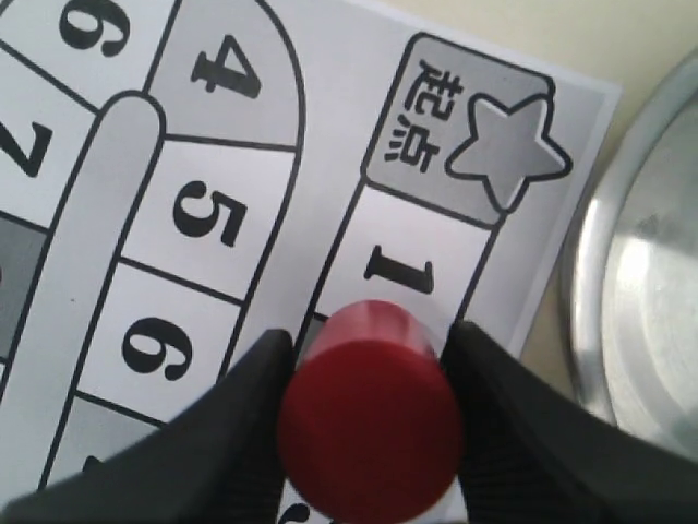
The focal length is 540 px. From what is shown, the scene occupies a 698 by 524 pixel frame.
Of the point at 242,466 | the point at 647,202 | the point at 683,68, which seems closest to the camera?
the point at 242,466

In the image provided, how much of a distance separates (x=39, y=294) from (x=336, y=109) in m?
0.116

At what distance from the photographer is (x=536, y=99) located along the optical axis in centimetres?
17.5

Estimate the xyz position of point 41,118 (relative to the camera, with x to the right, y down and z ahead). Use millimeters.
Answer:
(-101, -40, 180)

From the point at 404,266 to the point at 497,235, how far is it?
3.2 cm

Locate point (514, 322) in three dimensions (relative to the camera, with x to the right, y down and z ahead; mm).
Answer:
(54, 26, 174)

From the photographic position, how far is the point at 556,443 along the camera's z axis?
0.224ft

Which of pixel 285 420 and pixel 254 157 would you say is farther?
pixel 254 157

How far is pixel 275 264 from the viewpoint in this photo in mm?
177

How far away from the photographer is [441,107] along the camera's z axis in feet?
0.576

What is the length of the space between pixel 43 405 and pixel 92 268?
0.048 metres

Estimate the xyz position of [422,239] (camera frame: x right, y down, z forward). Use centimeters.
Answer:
(2.5, 0.0, 17.6)

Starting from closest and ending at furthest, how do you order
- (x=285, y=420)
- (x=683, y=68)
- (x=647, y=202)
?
(x=285, y=420) → (x=683, y=68) → (x=647, y=202)

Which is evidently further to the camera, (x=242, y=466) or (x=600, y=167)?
(x=600, y=167)

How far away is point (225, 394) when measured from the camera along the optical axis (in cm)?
8.6

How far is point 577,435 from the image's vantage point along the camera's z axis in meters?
0.071

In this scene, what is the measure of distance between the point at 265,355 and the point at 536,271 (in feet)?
0.351

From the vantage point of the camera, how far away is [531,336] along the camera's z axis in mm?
174

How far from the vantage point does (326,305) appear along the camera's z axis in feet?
0.580

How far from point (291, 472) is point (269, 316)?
0.083 metres

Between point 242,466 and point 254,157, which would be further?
point 254,157

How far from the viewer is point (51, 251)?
7.07 inches

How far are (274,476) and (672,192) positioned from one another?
0.484 feet
